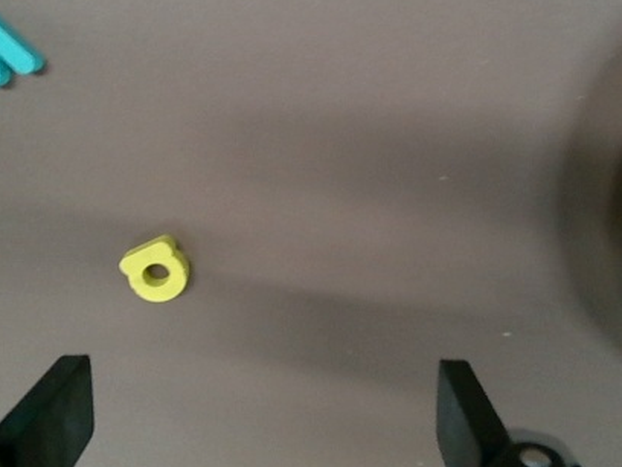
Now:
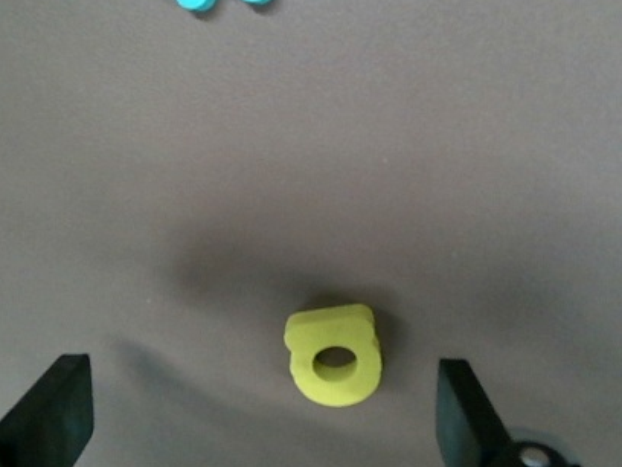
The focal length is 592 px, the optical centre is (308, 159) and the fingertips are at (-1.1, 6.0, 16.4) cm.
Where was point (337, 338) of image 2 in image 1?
[151, 258]
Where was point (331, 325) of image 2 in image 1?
[145, 252]
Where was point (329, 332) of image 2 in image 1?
[145, 256]
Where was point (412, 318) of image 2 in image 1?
[197, 233]
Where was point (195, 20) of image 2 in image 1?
[1, 91]
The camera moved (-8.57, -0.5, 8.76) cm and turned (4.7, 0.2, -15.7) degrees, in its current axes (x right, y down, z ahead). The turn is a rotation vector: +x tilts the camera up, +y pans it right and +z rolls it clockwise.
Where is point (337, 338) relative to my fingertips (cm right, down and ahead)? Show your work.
In image 1: (151, 258)
Lens distortion: small
Corrected for the turn = (151, 258) rotated by (-4.7, -0.2, 15.7) degrees = (119, 261)
Disparity in x = 119 - 337 = -218 px
Pixels from centre = 119 - 308 = -189 px
Depth = (focal length * move right - pixels from centre * move ahead) / disparity = (592 * (-8.57) - (-189) * 8.76) / (-218) = (-5073.44 - (-1655.64)) / (-218) = -3417.8 / (-218) = 15.7 cm
Right of the camera = (x - centre x) * depth / focal length = (337 - 308) * 15.7 / 592 = 0.8 cm
Down from the camera = (y - centre y) * depth / focal length = (338 - 159) * 15.7 / 592 = 4.7 cm
Offset = (right, down, depth) - fingertips = (0.8, 4.7, 15.7) - (-1.1, 6.0, 16.4) = (1.9, -1.3, -0.7) cm
If I closed now, would that point be between the fingertips? maybe
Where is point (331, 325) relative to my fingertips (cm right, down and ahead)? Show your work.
In image 1: (145, 252)
Lens distortion: small
Corrected for the turn = (145, 252) rotated by (-4.7, -0.2, 15.7) degrees = (115, 253)
Disparity in x = 115 - 331 = -216 px
Pixels from centre = 115 - 308 = -193 px
Depth = (focal length * move right - pixels from centre * move ahead) / disparity = (592 * (-8.57) - (-193) * 8.76) / (-216) = (-5073.44 - (-1690.68)) / (-216) = -3382.76 / (-216) = 15.7 cm
Right of the camera = (x - centre x) * depth / focal length = (331 - 308) * 15.7 / 592 = 0.6 cm
Down from the camera = (y - centre y) * depth / focal length = (325 - 159) * 15.7 / 592 = 4.4 cm
Offset = (right, down, depth) - fingertips = (0.6, 4.4, 15.7) - (-1.1, 6.0, 16.4) = (1.7, -1.6, -0.7) cm
If I closed now, would that point be between the fingertips? maybe
